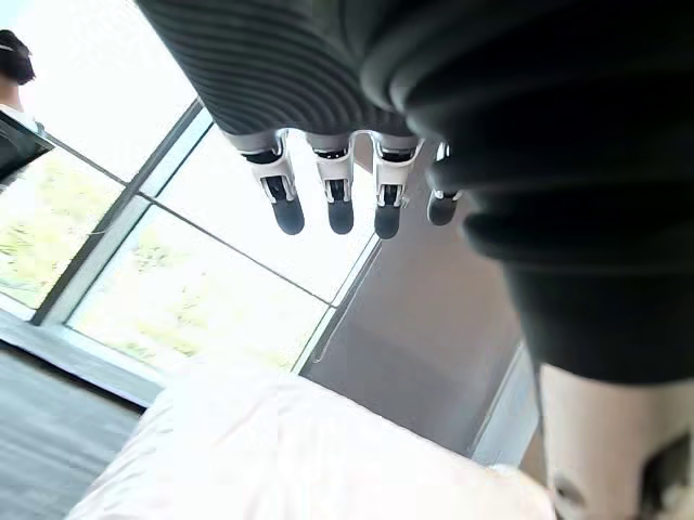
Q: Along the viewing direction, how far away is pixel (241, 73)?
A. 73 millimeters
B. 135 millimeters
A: A
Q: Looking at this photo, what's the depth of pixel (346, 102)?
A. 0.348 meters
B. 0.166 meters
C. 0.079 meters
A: C
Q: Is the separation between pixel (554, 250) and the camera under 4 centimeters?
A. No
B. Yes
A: A
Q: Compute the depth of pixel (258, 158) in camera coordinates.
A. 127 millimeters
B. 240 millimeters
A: A
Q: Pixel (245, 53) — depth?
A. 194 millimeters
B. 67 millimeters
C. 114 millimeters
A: B
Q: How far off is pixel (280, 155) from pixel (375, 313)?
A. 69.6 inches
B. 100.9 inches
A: A
